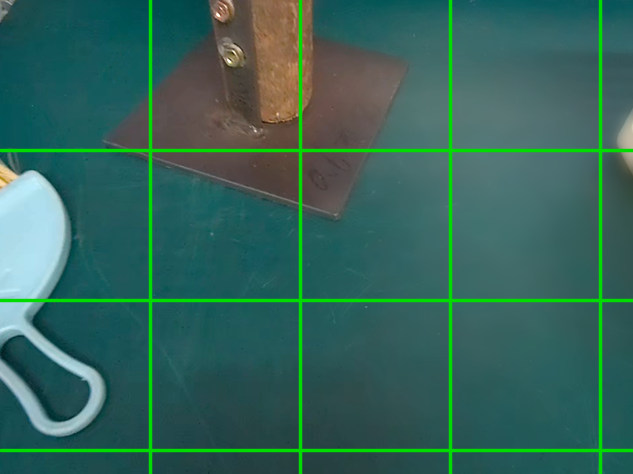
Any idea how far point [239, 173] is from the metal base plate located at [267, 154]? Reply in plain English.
~0.020 m
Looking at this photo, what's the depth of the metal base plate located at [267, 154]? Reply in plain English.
It's about 0.251 m away.
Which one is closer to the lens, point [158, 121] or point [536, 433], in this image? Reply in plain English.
The closer one is point [536, 433].
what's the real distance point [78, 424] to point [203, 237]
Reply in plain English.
Looks like 0.087 m.
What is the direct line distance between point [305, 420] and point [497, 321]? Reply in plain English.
I'd say 0.092 m.
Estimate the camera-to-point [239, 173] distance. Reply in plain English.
About 0.243 m.
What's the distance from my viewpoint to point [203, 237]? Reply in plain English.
Point [203, 237] sits about 0.224 m away.
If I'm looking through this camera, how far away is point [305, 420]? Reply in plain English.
Estimated at 0.174 m.
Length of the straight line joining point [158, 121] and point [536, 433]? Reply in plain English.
My estimate is 0.243 m.
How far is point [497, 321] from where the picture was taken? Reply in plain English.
0.194 m or so.
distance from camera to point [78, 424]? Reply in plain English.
0.174 m, roughly.
